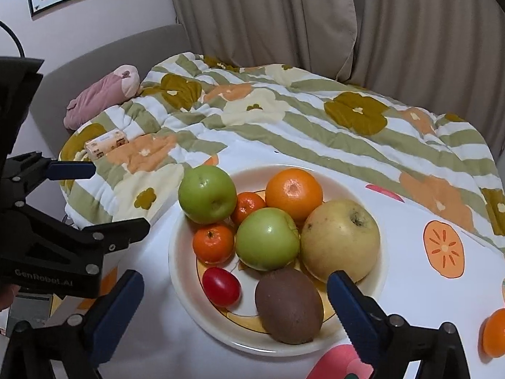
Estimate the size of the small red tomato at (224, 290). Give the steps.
Physical span ~ 3.6 cm
Edges: (205, 271), (236, 302)
Apparent span = sqrt((236 - 205)**2 + (302 - 271)**2) = 44 px
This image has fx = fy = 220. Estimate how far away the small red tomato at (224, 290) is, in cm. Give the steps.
Distance = focal length * physical span / apparent span = 220 * 3.6 / 44 = 18.0 cm
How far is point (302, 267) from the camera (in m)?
0.191
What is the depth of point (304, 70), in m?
0.922
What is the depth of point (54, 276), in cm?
8.0
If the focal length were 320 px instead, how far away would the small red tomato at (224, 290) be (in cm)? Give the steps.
Distance = focal length * physical span / apparent span = 320 * 3.6 / 44 = 26.2 cm
